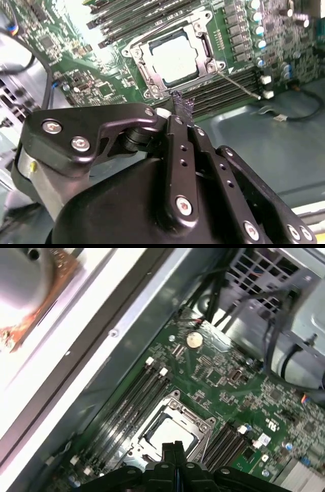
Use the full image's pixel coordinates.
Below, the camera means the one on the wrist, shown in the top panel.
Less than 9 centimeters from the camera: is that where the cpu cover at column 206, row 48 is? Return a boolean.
false
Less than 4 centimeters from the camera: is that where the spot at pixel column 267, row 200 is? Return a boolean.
false
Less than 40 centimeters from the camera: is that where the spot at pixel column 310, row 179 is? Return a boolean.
true
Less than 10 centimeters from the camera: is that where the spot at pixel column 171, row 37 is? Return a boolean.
false
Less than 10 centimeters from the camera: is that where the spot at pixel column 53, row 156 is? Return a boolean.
true
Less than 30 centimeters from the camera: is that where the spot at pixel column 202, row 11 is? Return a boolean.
true
